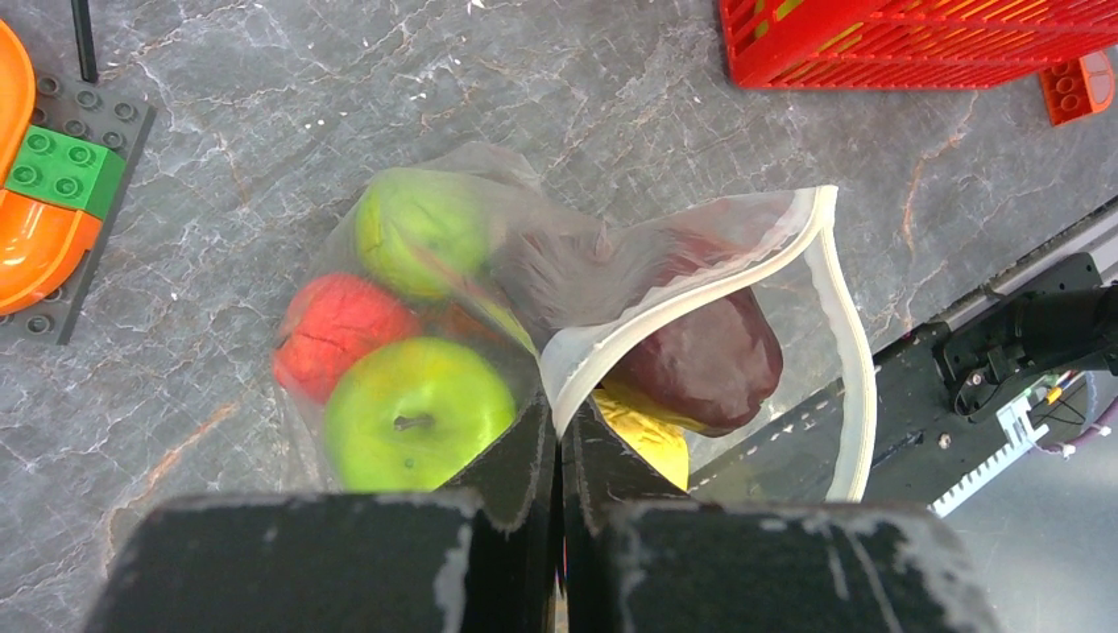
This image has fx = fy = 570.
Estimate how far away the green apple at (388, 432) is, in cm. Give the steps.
Physical span ≈ 7.2 cm
Edges: (339, 474), (479, 356)
Apparent span = √((479 − 339)² + (474 − 356)²) = 183 px
Depth = focal length × physical span ÷ apparent span = 570 × 7.2 ÷ 183 = 22.4 cm
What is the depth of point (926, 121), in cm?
46.1
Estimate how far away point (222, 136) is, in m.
0.305
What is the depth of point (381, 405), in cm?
22.4
